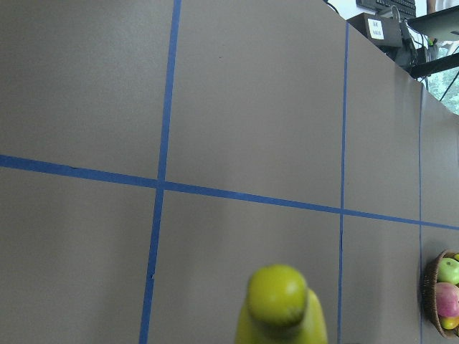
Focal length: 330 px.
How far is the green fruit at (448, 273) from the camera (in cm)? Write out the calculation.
Physical span ≈ 6.5 cm
Edge pixels: (448, 258), (448, 282)
Span in pixels = 282 − 258 = 24 px
Distance = focal length × physical span / span in pixels = 330 × 6.5 / 24 = 89.4 cm
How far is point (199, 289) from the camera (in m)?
0.41
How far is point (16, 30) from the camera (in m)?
0.29
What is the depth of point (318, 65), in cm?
60.9
